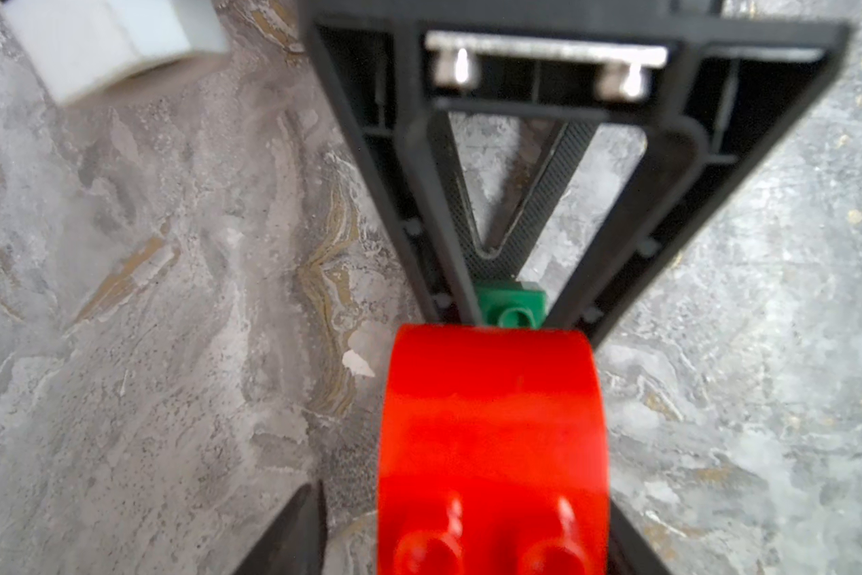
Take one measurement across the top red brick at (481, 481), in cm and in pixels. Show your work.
Actual size ~ 3.5 cm
Edge pixels: (377, 481), (609, 483)
Apparent size = sqrt((609 - 377)**2 + (483 - 481)**2) = 232 px
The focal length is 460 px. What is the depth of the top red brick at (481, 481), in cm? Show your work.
Depth = focal length * actual size / apparent size = 460 * 3.5 / 232 = 6.9 cm
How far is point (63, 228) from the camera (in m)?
0.174
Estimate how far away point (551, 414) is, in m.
0.072
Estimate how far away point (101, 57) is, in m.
0.083
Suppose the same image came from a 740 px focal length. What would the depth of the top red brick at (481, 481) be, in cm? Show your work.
Depth = focal length * actual size / apparent size = 740 * 3.5 / 232 = 11.2 cm
